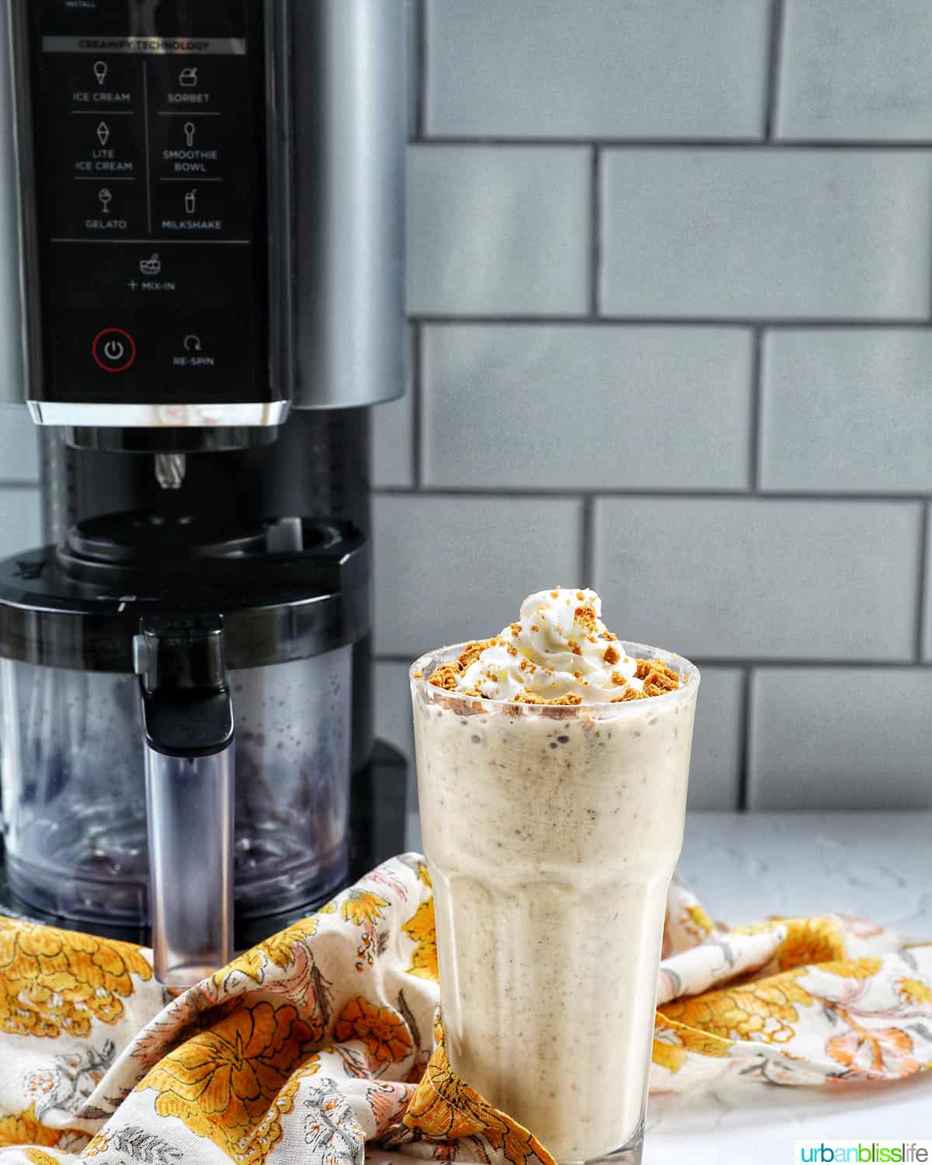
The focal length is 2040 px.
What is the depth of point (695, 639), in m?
0.967
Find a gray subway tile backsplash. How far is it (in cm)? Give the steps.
Position in the image: (585, 408)
Edges: (424, 405), (748, 408)
Size in the image = sqrt((748 - 424)^2 + (408 - 405)^2) = 324 px
True size: about 15.0 cm
Distance = focal length * true size / size in the image = 2040 * 15.0 / 324 = 94.4 cm
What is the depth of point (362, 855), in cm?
83.9
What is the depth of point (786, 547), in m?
0.956
